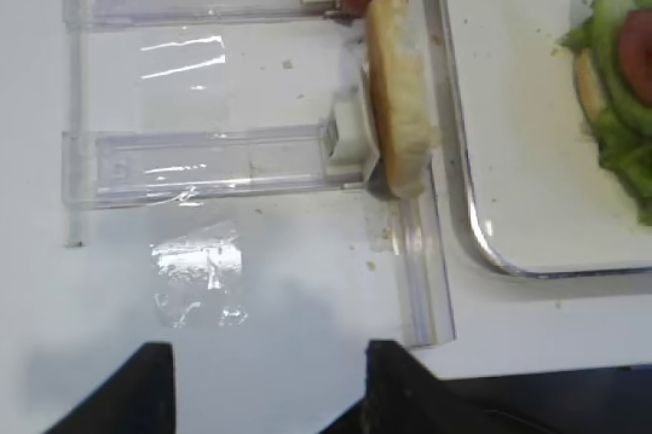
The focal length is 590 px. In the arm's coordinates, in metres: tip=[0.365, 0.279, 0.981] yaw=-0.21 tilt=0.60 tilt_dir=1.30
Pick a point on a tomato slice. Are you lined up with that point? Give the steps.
Tomato slice: at (632, 71)
Where the gripper would land, going straight down: (249, 382)
Gap right in the picture: about 0.184 m
Gap up in the picture: about 0.147 m
Picture right, in the arm's axes = (cos(yaw), sin(yaw)) = (cos(-0.21), sin(-0.21)) = (0.978, -0.208)
Picture up, in the arm's axes = (-sin(yaw), cos(yaw)) = (0.208, 0.978)
Move = gap right * picture right + gap up * picture up = 0.184 * (0.978, -0.208) + 0.147 * (0.208, 0.978) = (0.211, 0.105) m
New position = tip + move = (0.365, 0.279) + (0.211, 0.105) = (0.576, 0.384) m
Length of the move = sqrt(0.211^2 + 0.105^2) = 0.236 m
Lined up (within 0.02 m)? 0.236 >= 0.02, so no
